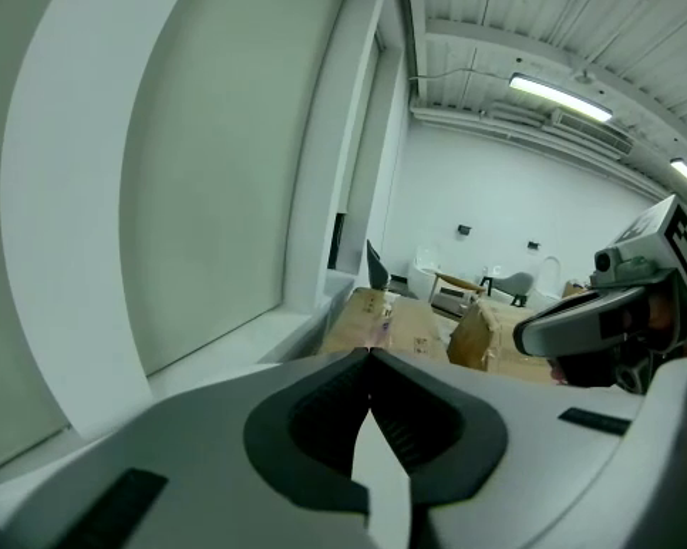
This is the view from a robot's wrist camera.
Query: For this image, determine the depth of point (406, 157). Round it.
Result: Roughly 2.8 m.
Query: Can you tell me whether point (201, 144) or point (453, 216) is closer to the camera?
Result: It looks like point (201, 144) is nearer.
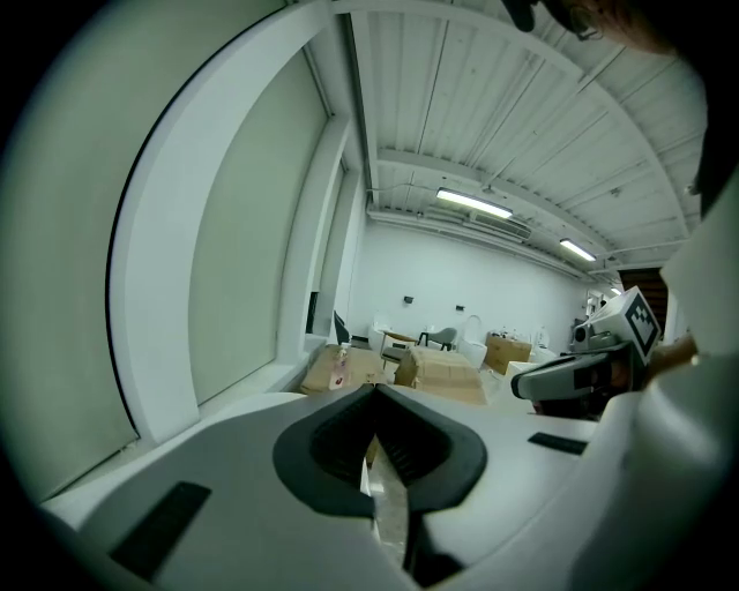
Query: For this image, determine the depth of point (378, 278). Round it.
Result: Roughly 3.5 m.
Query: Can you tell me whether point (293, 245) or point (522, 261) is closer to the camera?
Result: It looks like point (293, 245) is nearer.
